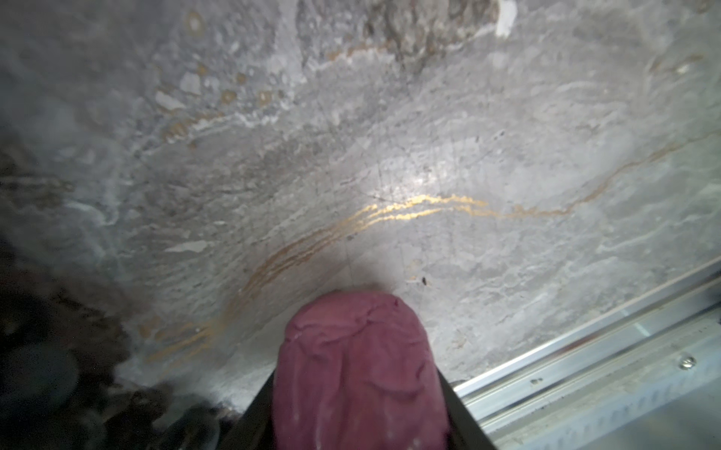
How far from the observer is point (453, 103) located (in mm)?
77

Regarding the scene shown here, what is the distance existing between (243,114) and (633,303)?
0.680ft

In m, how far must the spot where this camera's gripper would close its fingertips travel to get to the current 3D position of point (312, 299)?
0.031

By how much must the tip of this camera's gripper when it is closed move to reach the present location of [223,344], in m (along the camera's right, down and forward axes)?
(-0.048, -0.011, 0.001)

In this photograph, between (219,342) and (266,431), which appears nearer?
(266,431)

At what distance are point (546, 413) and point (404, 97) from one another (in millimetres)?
211

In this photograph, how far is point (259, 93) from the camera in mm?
66

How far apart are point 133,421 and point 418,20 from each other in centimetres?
15.7

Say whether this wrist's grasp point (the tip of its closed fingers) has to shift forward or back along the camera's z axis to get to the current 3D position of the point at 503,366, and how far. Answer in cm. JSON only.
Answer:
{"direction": "forward", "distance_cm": 4.4}

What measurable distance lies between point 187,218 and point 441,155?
8.1 cm

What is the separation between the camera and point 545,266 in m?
0.113

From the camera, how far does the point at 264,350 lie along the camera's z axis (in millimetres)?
100

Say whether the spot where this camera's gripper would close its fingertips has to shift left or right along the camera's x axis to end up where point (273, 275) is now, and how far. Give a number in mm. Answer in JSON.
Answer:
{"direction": "left", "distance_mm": 27}

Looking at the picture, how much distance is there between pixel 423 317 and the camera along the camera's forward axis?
0.110 meters

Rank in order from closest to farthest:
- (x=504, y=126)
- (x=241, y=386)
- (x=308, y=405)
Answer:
1. (x=308, y=405)
2. (x=504, y=126)
3. (x=241, y=386)

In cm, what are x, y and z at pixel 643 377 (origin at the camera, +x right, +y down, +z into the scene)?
(19.8, 9.3, 17.3)

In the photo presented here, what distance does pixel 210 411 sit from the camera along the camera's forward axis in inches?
4.15

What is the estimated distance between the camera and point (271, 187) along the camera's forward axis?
0.249 feet

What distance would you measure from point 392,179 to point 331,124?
25mm

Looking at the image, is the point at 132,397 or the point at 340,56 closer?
the point at 340,56

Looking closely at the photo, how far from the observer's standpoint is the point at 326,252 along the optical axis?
0.088 m

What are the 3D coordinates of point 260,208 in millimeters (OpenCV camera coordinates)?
(-29, -7, 78)

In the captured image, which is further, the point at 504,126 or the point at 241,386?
the point at 241,386

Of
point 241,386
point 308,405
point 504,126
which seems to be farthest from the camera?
point 241,386

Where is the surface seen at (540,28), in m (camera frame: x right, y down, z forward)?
(0.054, -0.055, 0.073)

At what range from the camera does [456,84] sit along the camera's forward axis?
7.5 cm
